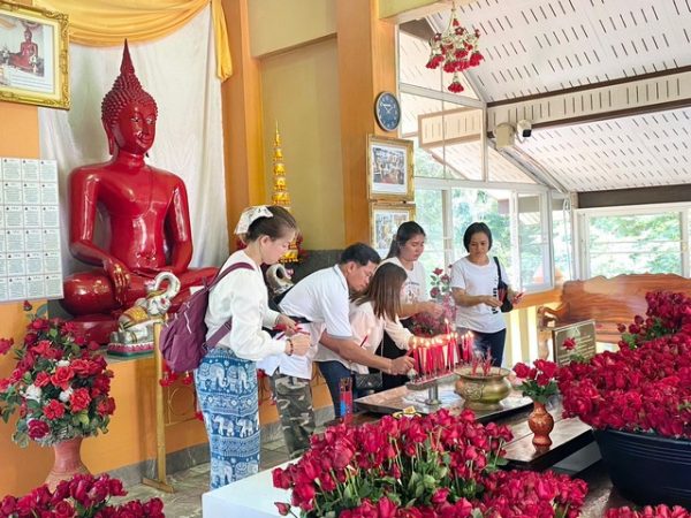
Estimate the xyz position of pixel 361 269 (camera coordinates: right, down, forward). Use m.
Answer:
(0.07, 0.05, 2.80)

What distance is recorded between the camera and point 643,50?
4.91 meters

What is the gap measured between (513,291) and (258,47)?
262 cm

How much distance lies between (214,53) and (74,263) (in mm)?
1854

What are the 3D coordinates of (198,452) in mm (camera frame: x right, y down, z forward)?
(-807, 1066, 3656)

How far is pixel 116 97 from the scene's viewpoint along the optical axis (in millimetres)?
4086

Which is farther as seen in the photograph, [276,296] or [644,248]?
[644,248]

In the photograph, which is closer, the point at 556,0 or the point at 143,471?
the point at 143,471

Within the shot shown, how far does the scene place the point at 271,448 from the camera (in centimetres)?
394

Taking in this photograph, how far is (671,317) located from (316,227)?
2792mm

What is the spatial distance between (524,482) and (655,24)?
4.55m

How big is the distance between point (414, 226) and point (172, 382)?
4.81ft

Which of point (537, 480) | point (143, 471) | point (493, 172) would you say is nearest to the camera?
point (537, 480)

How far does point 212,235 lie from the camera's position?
16.2 ft

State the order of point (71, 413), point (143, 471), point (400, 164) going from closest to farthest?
point (71, 413) → point (143, 471) → point (400, 164)

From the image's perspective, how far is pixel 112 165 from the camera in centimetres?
412

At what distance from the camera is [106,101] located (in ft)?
13.5

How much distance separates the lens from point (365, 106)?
4223 mm

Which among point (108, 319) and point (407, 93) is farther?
point (407, 93)

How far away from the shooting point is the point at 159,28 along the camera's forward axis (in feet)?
14.9

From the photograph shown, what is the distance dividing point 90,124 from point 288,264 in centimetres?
160

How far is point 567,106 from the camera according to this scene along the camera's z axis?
550 cm

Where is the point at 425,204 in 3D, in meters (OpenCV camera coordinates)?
(0.65, -0.44, 5.41)
